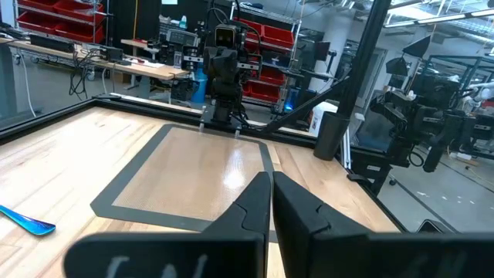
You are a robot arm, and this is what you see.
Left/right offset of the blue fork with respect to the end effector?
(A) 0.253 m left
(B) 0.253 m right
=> (A) 0.253 m left
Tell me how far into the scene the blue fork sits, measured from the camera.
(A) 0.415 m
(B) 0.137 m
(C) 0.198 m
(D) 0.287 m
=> (D) 0.287 m
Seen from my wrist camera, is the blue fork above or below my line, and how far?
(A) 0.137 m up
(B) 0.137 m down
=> (B) 0.137 m down
